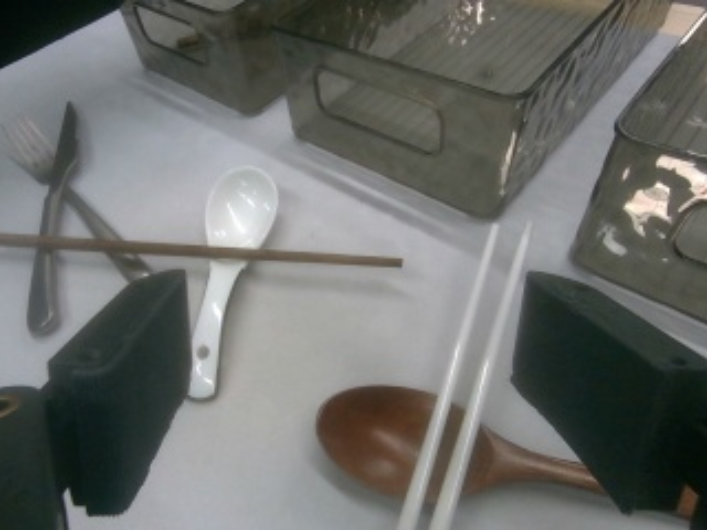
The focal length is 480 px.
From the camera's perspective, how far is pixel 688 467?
0.07 metres

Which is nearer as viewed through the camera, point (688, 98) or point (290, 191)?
point (290, 191)

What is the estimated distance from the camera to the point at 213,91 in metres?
0.35

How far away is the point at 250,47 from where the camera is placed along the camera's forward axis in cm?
31.3

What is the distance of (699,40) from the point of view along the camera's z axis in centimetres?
26.2

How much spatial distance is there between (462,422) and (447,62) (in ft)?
0.92

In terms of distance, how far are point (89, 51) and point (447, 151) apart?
38.0cm

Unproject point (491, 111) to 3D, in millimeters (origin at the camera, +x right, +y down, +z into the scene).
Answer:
(60, -67, 216)

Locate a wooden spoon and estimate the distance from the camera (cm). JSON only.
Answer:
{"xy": [394, 440], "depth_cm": 18.1}

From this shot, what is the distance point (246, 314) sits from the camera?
0.24 meters

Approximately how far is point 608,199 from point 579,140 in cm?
11.1

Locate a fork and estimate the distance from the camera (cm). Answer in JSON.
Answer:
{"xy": [45, 166], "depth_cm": 32.3}

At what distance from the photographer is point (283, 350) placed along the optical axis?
8.85 inches

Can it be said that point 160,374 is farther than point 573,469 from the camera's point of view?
No

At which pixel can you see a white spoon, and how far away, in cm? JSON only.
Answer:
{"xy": [241, 210], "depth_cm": 26.9}

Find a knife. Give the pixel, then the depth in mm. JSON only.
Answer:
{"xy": [56, 221], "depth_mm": 289}

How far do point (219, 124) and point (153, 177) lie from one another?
65 millimetres

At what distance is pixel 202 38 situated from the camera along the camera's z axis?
0.32 meters

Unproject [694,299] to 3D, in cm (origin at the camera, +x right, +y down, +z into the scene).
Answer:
(14.2, 1.4, 21.3)

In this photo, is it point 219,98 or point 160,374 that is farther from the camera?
point 219,98

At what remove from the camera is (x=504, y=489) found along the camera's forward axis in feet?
0.60
